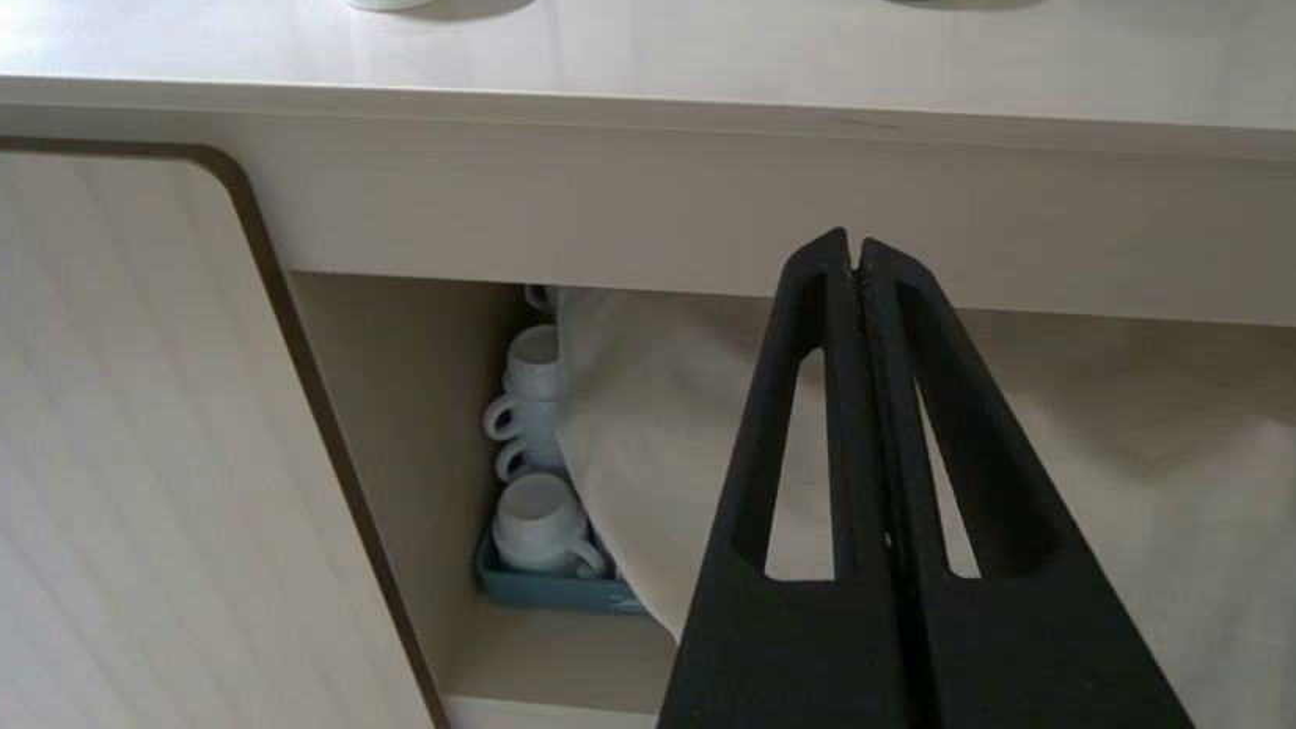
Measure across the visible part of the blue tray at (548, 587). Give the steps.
Actual size ≈ 11.8 cm
Edges: (475, 559), (613, 612)
Apparent size = √((613 - 475)² + (612 - 559)²) = 148 px
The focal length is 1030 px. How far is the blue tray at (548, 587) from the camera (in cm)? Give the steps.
Distance = focal length × actual size / apparent size = 1030 × 11.8 / 148 = 82.1 cm
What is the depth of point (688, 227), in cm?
47.6
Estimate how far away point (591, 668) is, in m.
0.78
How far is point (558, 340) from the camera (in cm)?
81.1
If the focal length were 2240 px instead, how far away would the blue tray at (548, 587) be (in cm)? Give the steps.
Distance = focal length × actual size / apparent size = 2240 × 11.8 / 148 = 178.6 cm
